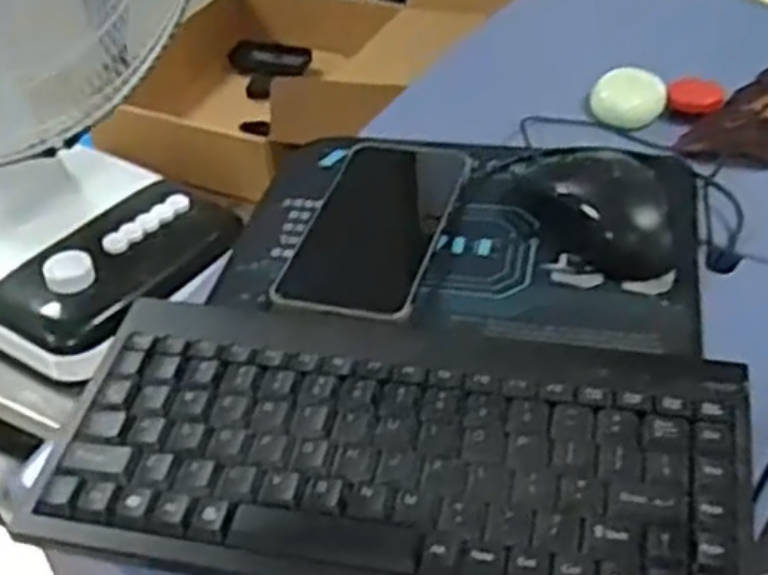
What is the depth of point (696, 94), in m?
0.689
